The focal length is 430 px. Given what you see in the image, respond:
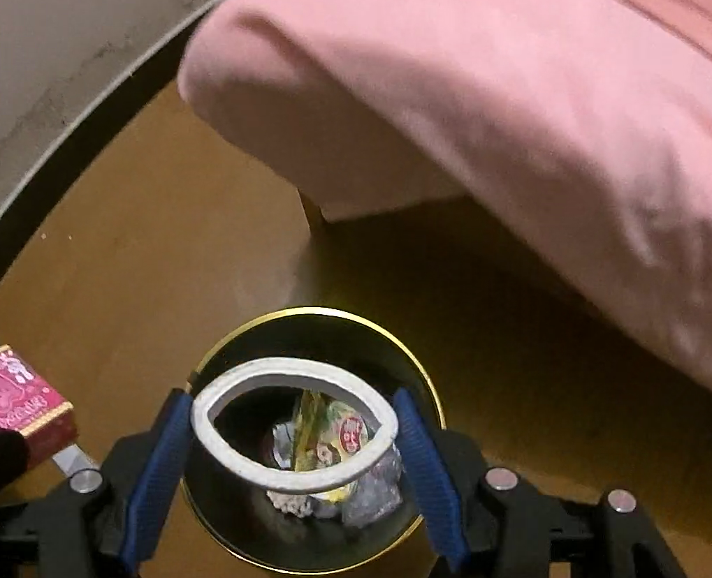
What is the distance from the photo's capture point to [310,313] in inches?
15.26

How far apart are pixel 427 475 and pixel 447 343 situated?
0.556m

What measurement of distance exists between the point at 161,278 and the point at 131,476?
69.0 cm

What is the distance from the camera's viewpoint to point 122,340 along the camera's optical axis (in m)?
0.651

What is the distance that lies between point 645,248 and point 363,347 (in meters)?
0.280

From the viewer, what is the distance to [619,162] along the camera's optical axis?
0.234 metres

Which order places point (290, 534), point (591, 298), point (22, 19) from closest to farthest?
point (591, 298) → point (290, 534) → point (22, 19)

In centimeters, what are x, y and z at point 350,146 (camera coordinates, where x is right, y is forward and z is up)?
(-0.2, 32.6, 11.2)

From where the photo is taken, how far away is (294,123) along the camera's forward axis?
0.326 metres

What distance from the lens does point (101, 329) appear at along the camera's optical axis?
0.661m

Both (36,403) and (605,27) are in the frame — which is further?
(605,27)

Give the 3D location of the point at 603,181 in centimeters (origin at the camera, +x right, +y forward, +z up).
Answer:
(16.3, 24.0, 6.9)

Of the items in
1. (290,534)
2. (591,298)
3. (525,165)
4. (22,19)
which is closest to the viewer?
(525,165)

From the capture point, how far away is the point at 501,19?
0.291 m

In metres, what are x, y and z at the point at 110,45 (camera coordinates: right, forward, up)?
(-0.530, 0.737, 0.559)

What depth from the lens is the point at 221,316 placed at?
662 millimetres

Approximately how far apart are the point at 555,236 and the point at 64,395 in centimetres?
76.2

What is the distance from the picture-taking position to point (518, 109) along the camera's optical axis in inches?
9.55

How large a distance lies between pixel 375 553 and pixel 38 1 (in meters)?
1.020

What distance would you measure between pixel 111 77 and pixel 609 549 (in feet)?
3.562

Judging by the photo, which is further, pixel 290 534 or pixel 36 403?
pixel 290 534

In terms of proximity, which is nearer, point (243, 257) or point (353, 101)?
point (353, 101)

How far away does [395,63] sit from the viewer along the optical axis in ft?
0.829
